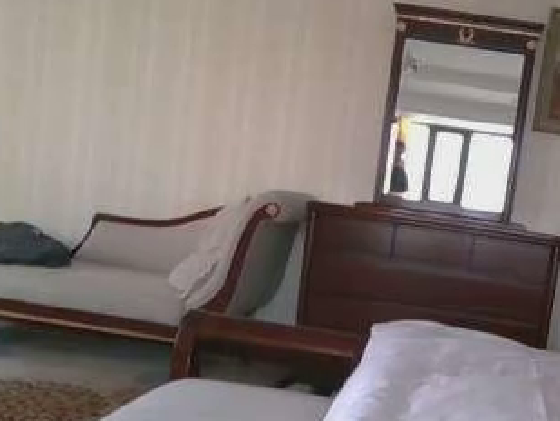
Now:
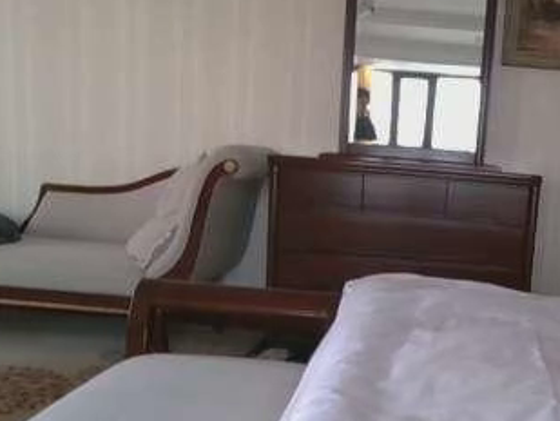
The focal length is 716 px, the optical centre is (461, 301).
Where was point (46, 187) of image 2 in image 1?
[98, 217]
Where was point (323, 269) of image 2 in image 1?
[351, 311]
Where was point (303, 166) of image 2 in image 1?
[339, 213]
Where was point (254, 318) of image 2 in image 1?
[288, 353]
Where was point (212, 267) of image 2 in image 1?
[247, 302]
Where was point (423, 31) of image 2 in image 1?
[461, 95]
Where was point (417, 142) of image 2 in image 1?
[448, 197]
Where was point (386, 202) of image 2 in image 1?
[415, 252]
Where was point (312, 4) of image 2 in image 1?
[360, 64]
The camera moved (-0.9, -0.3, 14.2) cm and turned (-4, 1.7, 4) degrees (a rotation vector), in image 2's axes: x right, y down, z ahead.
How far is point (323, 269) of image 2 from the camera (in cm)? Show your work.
Same point in image 1: (351, 311)
Lens distortion: small
With the camera's turn undone = (351, 311) rotated by (4, -1.7, -4) degrees = (328, 269)
Disparity in x = 328 - 323 = 5 px, too small to triangulate
Estimated depth ≈ 304.7 cm
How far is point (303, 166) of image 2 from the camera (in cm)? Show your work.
Same point in image 1: (339, 213)
Lens distortion: small
With the camera's turn undone = (339, 213) rotated by (4, -1.7, -4) degrees = (308, 171)
Disparity in x = 308 - 303 = 5 px, too small to triangulate
Estimated depth ≈ 296.3 cm
